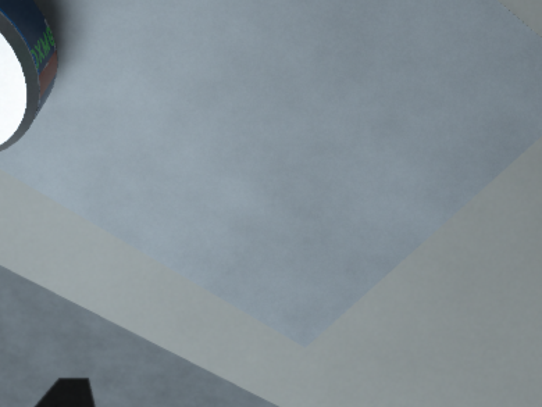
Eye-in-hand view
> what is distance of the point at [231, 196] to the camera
43.2 centimeters
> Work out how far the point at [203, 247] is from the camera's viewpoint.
45.3 centimeters
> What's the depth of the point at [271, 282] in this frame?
46.3 centimeters
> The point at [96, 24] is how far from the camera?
38.5 centimeters
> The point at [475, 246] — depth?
43.6 centimeters
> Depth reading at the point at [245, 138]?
41.2 centimeters
